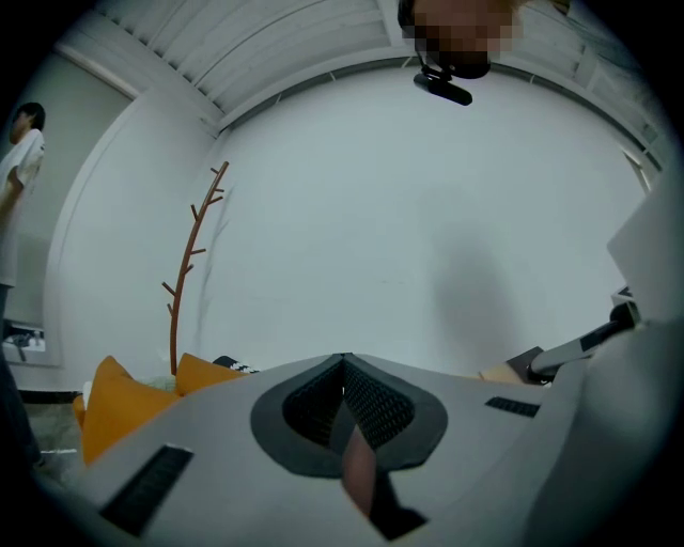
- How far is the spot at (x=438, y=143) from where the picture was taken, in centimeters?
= 51
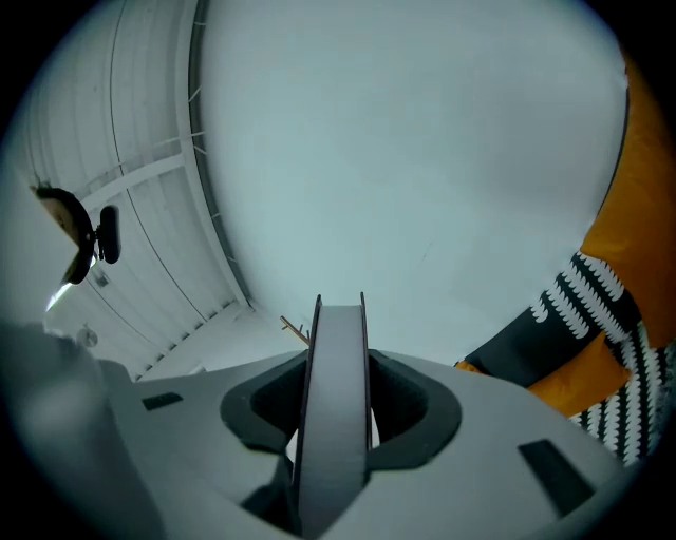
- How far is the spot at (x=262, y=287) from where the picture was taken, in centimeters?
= 161
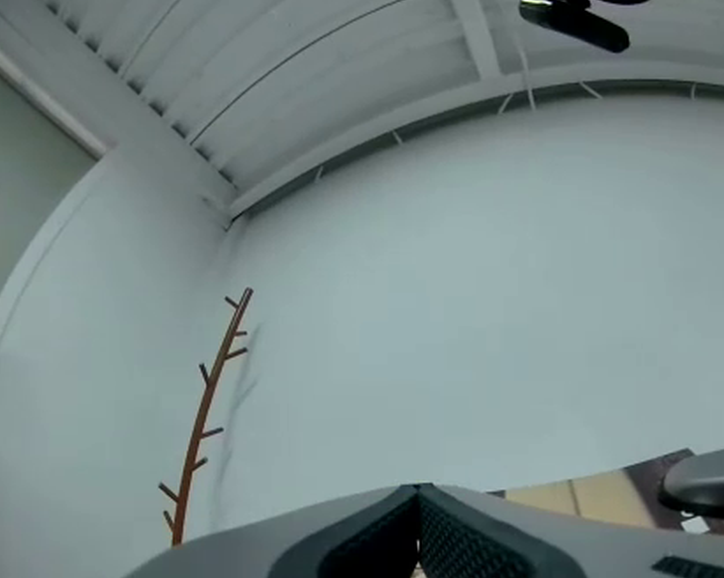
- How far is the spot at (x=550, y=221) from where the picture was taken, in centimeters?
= 73
